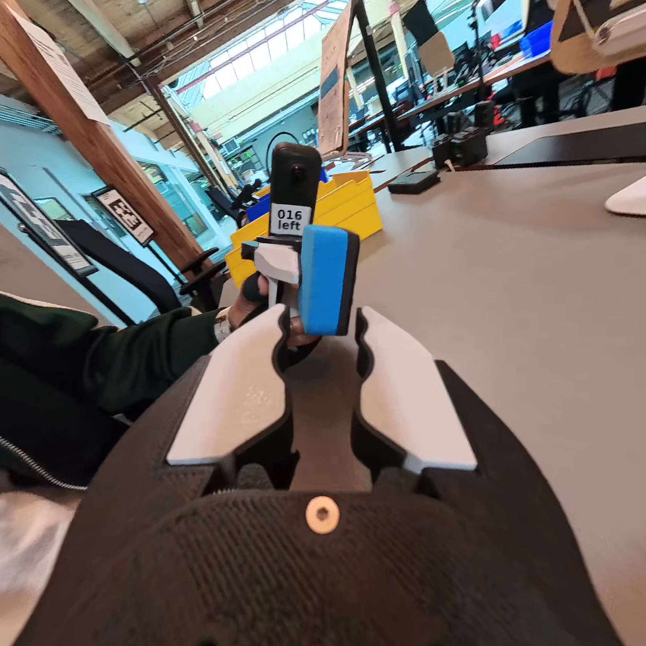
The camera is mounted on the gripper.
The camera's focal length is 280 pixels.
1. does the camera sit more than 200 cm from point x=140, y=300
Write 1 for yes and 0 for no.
1
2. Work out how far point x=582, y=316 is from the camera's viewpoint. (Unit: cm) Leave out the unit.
19.3
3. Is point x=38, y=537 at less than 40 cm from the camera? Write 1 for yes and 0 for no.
1
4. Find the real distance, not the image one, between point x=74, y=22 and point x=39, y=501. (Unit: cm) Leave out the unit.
582.1
